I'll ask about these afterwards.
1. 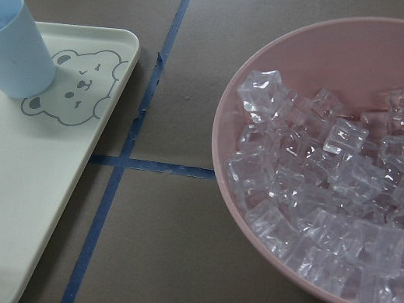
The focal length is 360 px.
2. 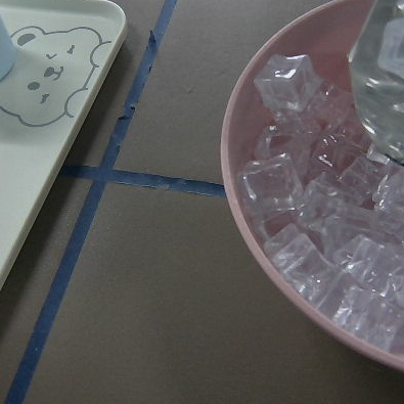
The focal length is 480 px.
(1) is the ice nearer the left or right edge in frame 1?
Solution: right
